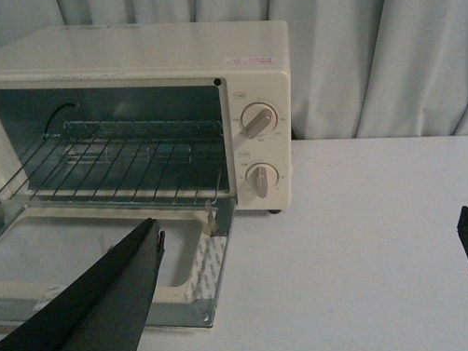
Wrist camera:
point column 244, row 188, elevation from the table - 0.064 meters
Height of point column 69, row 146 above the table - 0.053 meters
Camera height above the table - 0.338 meters
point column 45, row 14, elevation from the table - 0.218 meters
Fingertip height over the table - 0.266 meters
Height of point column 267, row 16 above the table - 0.207 meters
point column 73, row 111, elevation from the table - 0.092 meters
